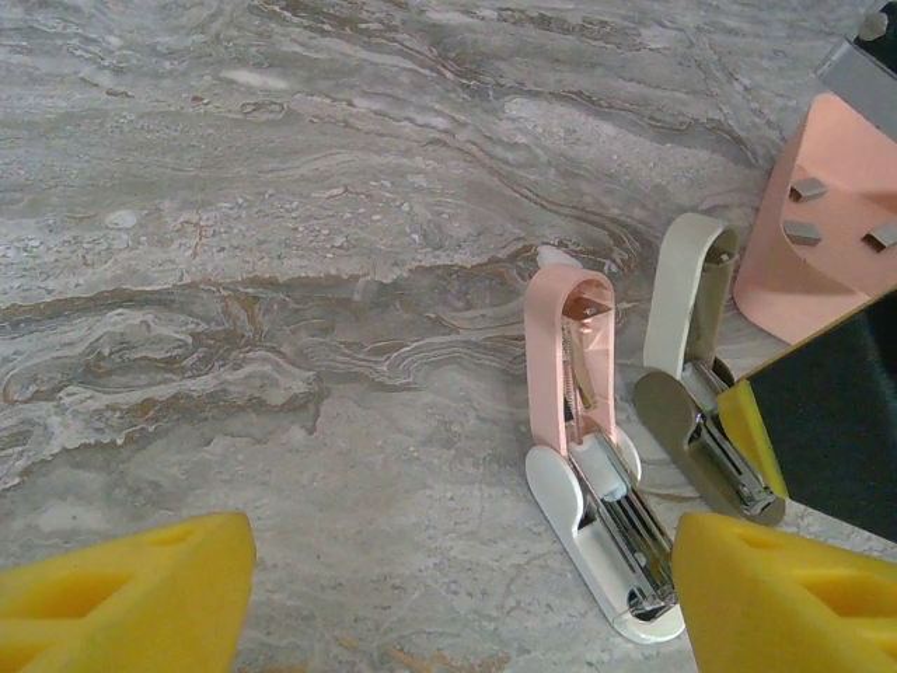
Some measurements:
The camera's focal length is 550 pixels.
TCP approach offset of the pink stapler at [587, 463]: 2.7 in
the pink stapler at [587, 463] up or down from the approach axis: down
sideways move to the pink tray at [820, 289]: right: 5.8 in
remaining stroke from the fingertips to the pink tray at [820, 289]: 5.6 in
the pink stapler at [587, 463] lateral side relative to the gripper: right
